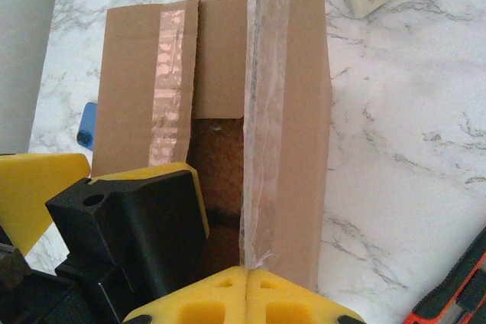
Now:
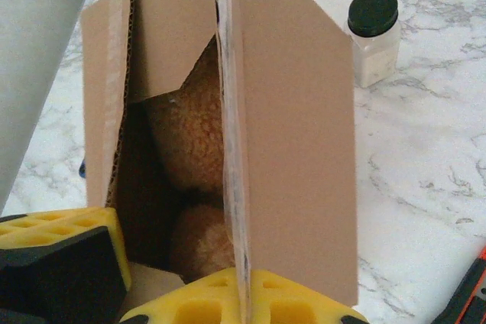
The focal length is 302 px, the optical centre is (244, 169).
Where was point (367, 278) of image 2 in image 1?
[356, 246]
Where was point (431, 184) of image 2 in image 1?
[437, 136]
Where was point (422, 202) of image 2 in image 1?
[425, 159]
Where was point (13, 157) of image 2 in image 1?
[26, 128]
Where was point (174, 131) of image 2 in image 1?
moved
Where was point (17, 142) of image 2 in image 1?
[27, 113]
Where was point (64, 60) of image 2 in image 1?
[53, 23]
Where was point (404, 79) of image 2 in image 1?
[412, 1]
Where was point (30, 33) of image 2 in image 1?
out of view
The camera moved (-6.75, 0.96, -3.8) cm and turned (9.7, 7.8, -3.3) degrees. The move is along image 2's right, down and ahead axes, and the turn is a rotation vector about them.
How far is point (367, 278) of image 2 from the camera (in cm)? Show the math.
Same point in image 1: (356, 246)
Lens distortion: small
With the camera's turn undone = (356, 246) rotated by (-9.7, -7.8, 3.3) degrees = (310, 305)
Shift in x = 310 − 367 = -57 px
Pixels from centre = 310 − 244 = 66 px
Depth = (focal length × move right − pixels from centre × move ahead) / shift = (302 × (-6.75) − 66 × (-3.8)) / (-57) = (-2038.5 − (-250.8)) / (-57) = -1787.7 / (-57) = 31.4 cm
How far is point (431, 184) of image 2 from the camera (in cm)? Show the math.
Same point in image 1: (437, 136)
Lens distortion: small
With the camera's turn undone = (437, 136) rotated by (-9.7, -7.8, 3.3) degrees = (383, 197)
Shift in x = 383 − 431 = -48 px
Pixels from centre = 383 − 244 = 139 px
Depth = (focal length × move right − pixels from centre × move ahead) / shift = (302 × (-6.75) − 139 × (-3.8)) / (-48) = (-2038.5 − (-528.2)) / (-48) = -1510.3 / (-48) = 31.5 cm
